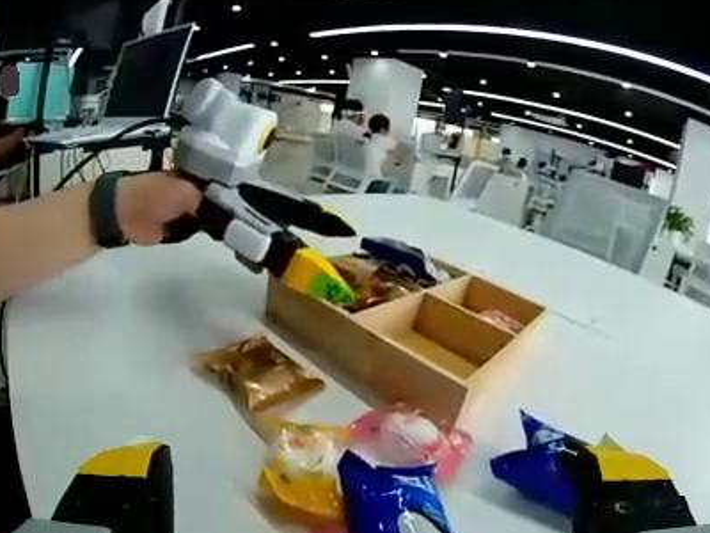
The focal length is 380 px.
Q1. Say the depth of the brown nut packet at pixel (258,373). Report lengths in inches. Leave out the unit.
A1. 9.5

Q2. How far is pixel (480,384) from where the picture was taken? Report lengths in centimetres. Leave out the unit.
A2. 22.7

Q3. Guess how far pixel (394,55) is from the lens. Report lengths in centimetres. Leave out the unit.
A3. 504.9

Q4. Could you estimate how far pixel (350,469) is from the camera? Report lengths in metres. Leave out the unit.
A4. 0.159

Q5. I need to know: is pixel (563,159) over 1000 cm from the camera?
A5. No.

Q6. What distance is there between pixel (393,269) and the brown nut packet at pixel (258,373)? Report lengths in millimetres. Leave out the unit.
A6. 181

